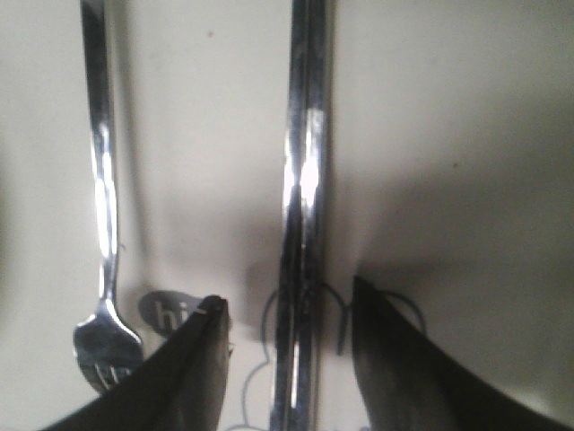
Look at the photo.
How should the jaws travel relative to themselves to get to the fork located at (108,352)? left: 5.7 cm, down: 2.0 cm, forward: 1.4 cm
